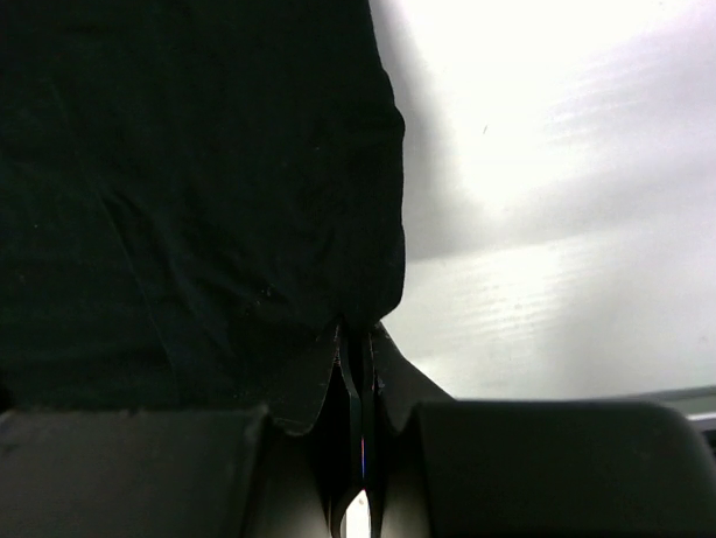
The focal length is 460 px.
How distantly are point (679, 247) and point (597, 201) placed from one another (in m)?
0.034

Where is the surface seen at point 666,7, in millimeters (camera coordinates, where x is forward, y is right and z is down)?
(119, 81, -69)

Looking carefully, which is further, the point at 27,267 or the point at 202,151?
the point at 27,267

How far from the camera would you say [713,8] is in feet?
0.388

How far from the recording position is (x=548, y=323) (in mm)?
173

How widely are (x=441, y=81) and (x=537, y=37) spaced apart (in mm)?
28

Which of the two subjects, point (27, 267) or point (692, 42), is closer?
point (692, 42)

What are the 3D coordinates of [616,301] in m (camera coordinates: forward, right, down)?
(0.165, 0.093, 0.012)

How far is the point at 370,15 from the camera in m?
0.125

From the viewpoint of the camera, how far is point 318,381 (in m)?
0.092

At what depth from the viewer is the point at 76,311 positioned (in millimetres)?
182

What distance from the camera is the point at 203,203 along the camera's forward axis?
15.4 centimetres

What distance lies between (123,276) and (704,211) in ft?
0.666

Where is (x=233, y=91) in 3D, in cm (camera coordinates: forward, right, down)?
(13.8, -3.7, -5.4)

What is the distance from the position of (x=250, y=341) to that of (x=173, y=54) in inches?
3.99

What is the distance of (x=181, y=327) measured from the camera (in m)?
0.178

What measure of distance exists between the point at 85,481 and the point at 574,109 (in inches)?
5.74

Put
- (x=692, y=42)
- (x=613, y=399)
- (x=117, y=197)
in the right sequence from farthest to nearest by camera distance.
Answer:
(x=613, y=399) > (x=117, y=197) > (x=692, y=42)

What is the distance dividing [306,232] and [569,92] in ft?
0.298

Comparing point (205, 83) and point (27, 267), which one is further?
point (27, 267)

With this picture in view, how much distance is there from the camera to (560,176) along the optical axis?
14.5 cm

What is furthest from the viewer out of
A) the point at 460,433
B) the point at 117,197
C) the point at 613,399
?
the point at 613,399

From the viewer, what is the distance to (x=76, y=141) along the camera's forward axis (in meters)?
0.153
